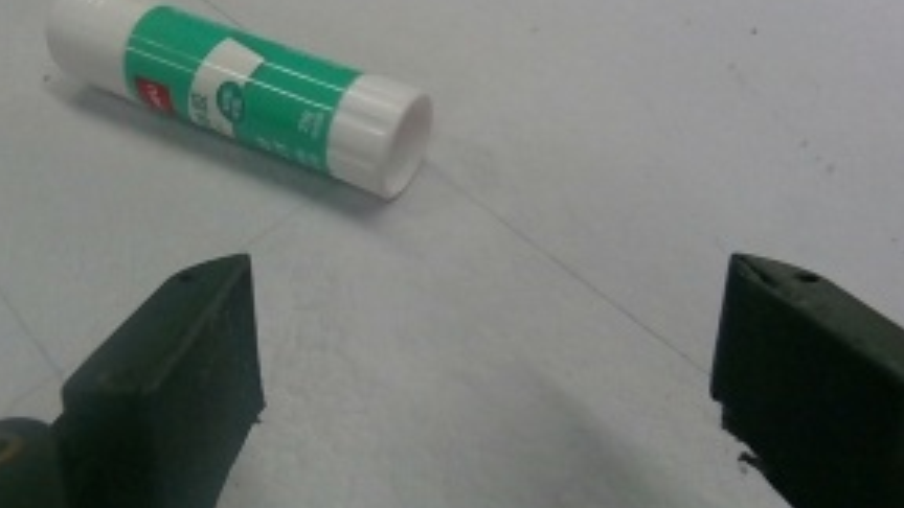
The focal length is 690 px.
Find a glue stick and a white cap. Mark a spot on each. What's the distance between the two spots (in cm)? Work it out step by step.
Glue stick: pixel (340, 120), depth: about 14.6 cm
White cap: pixel (384, 114), depth: about 14.5 cm
Gap across the image: about 1.0 cm
Depth gap = 14.6 - 14.5 = 0.1 cm
Straight-line distance = sqrt(gap across the image^2 + depth gap^2) = sqrt(1.0^2 + 0.1^2) = 1.0 cm
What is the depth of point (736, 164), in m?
0.171
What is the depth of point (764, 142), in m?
0.176
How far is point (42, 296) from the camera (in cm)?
14.7
